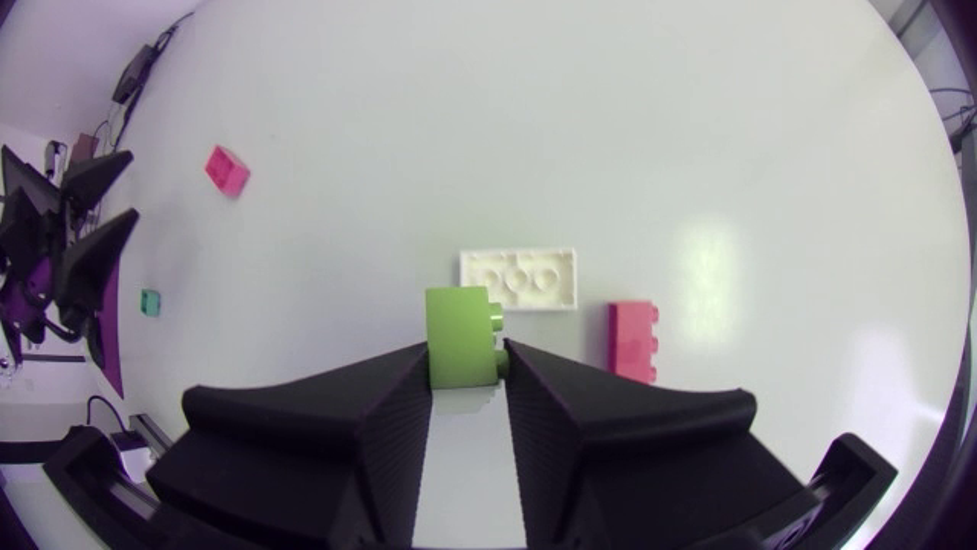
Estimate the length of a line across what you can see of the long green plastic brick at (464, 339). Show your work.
Physical size ≈ 3.4 cm
Endpoints: (461, 287), (468, 386)
Size in the image = √((468 − 461)² + (386 − 287)²) = 99 px
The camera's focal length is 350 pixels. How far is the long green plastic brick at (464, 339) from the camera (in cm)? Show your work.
Depth = focal length × physical size ÷ size in the image = 350 × 3.4 ÷ 99 = 12.0 cm
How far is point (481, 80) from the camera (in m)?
0.230
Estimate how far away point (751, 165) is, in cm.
17.4
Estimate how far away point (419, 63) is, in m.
0.247
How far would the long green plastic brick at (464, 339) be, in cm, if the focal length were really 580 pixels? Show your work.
Depth = focal length × physical size ÷ size in the image = 580 × 3.4 ÷ 99 = 19.9 cm
